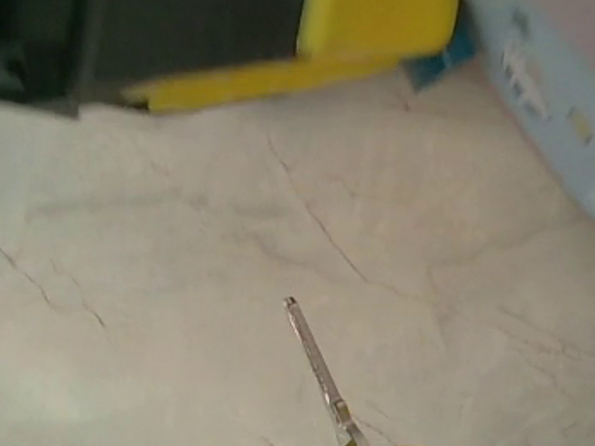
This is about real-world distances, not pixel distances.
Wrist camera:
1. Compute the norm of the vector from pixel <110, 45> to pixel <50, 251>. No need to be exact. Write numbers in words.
fifteen centimetres
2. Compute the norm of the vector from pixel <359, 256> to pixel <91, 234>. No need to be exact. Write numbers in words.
ten centimetres
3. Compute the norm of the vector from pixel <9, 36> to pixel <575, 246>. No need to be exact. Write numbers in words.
thirteen centimetres
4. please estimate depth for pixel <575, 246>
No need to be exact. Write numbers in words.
sixteen centimetres
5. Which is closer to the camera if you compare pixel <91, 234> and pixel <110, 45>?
pixel <110, 45>
